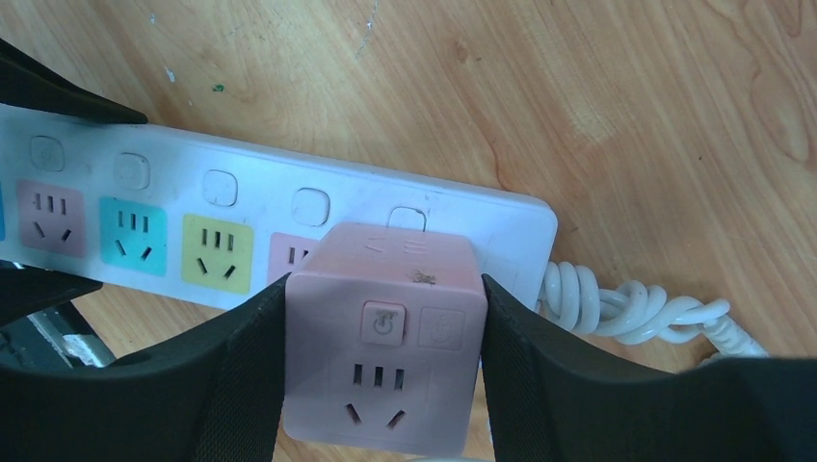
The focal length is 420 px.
Suppose the image were accidentally flipped horizontally. Would the power strip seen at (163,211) then show up to the right or left of the plug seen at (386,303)? right
If one arm comes in from the left edge of the photo and another from the right, which arm is nearer to the power strip, right or left? left
First claim: the power strip is closer to the camera than the plug. Second claim: the plug is closer to the camera than the power strip. Which should be accepted, the first claim or the second claim? the second claim
